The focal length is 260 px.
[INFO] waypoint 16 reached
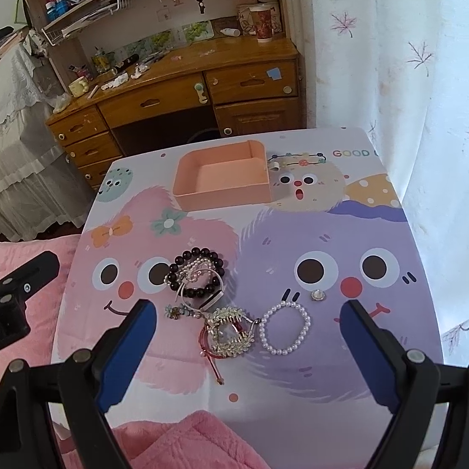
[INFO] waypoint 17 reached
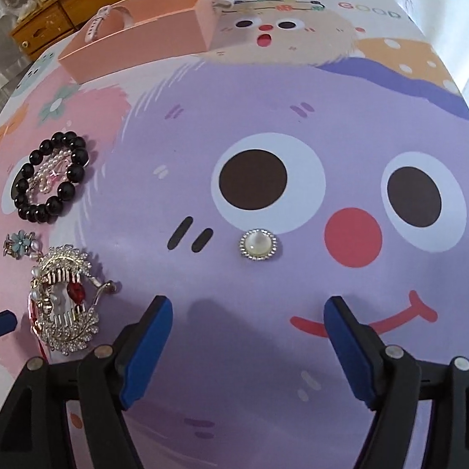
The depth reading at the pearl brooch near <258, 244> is 13.6cm.
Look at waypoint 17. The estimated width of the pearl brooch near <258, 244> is 2.0cm.
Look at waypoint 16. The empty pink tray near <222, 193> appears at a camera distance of 44.4cm.
